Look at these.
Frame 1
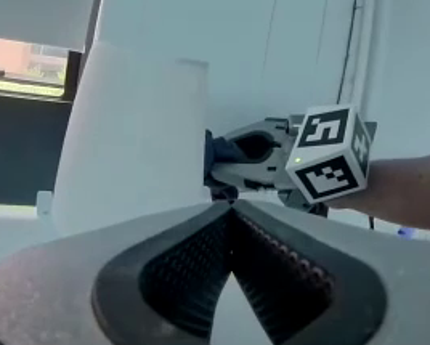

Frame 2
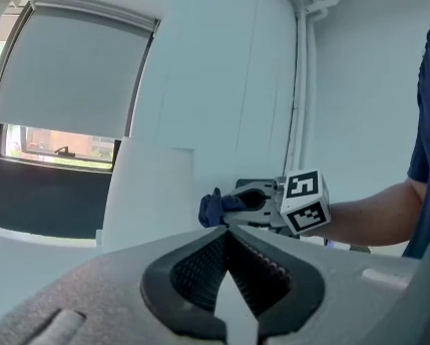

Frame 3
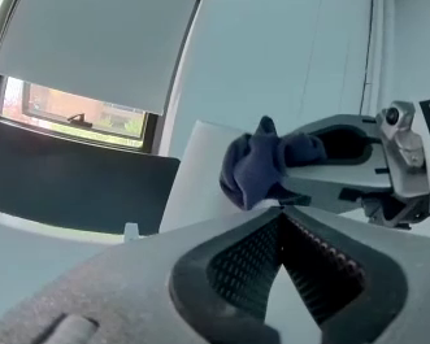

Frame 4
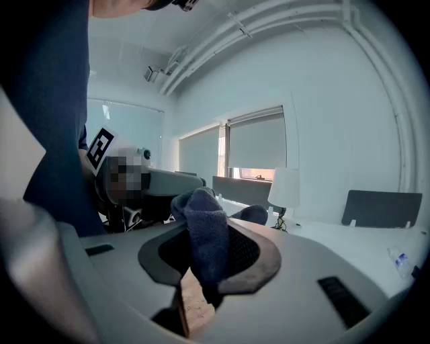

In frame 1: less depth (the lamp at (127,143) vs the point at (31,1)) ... The lamp at (127,143)
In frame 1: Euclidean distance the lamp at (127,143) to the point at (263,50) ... 27in
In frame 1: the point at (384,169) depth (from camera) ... 10in
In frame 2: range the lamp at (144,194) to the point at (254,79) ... 36in
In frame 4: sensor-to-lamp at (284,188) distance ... 16in
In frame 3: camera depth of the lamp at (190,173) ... 11in
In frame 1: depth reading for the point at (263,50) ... 28in
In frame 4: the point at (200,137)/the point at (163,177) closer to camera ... The point at (163,177)
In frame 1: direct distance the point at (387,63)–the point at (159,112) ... 53in
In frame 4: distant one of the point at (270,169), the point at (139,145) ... The point at (139,145)
